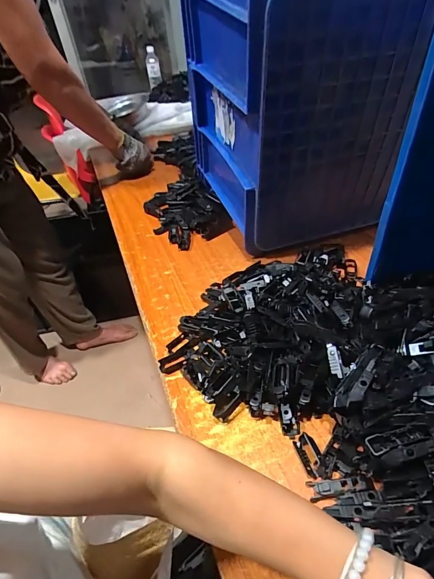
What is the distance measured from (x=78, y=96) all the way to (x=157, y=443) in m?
0.826

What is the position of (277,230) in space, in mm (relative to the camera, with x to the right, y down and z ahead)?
(120, -106, 657)

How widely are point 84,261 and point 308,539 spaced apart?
1.318 metres

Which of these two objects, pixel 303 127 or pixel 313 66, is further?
pixel 303 127

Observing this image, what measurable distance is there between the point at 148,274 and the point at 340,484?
1.615ft

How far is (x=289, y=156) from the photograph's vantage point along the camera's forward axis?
0.561 m

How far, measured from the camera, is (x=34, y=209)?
1.092 metres

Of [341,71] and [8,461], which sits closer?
[8,461]

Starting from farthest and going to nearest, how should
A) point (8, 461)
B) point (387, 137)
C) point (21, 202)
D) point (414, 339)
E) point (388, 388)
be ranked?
1. point (21, 202)
2. point (387, 137)
3. point (414, 339)
4. point (388, 388)
5. point (8, 461)

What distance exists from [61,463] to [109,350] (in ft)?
3.997

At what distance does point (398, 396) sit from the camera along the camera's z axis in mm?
326

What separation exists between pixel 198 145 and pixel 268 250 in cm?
29.9

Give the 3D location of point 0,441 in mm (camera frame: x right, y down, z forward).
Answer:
(-125, 90, 191)

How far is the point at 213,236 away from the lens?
0.774 metres

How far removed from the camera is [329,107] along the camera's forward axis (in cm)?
51.5

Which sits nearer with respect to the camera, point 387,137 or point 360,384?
point 360,384

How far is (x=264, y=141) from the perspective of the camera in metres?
0.537

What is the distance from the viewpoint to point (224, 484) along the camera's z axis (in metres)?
0.222

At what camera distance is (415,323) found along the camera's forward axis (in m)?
0.432

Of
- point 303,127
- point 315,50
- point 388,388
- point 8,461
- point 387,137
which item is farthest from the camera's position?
point 387,137

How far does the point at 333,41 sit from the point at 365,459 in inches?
19.84

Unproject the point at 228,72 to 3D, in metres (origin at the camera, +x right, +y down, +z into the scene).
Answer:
(0.023, -0.341, 0.590)

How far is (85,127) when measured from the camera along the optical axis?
878mm
